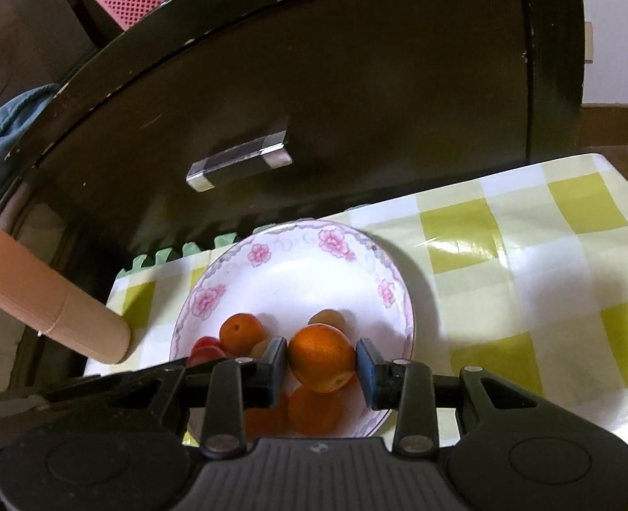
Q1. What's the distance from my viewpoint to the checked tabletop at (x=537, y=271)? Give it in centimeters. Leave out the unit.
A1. 18.8

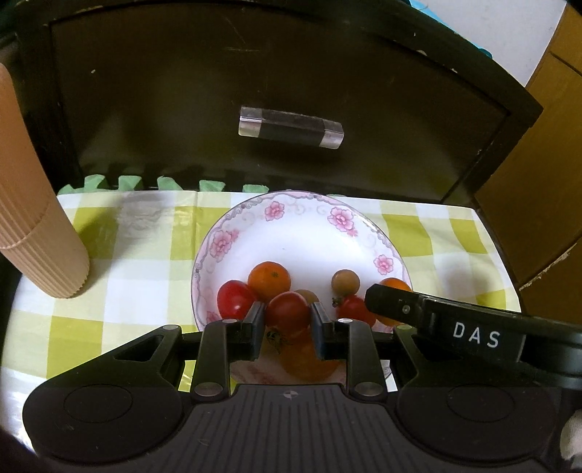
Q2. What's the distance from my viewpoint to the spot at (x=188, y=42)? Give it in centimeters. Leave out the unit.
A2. 15.1

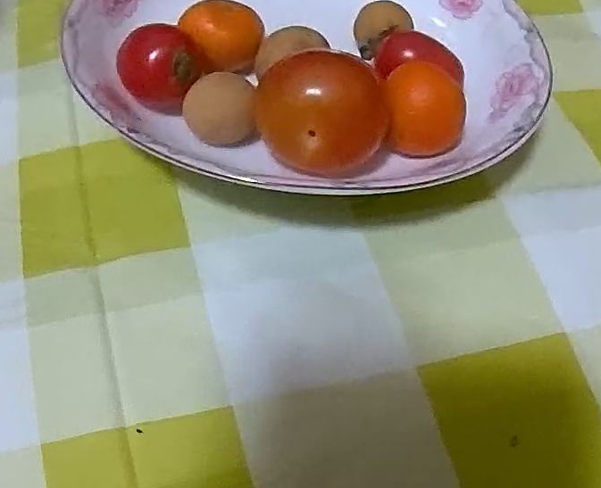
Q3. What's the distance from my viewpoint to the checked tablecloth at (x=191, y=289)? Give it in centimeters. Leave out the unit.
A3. 20.6

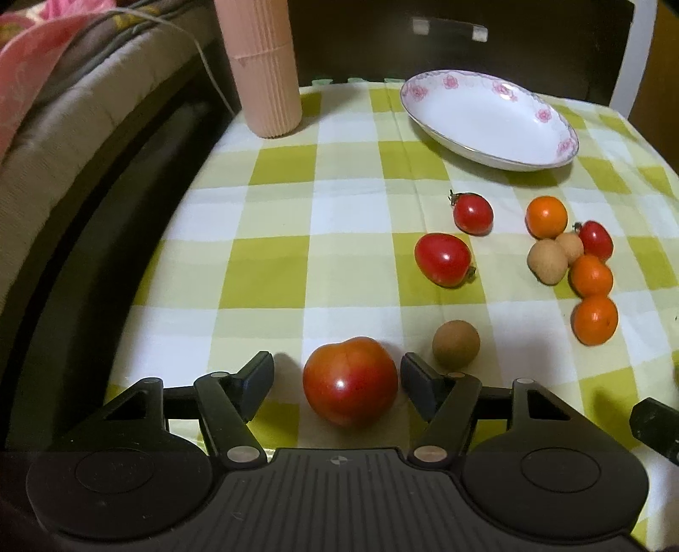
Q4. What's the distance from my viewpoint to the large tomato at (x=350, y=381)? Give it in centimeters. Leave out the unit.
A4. 12.6

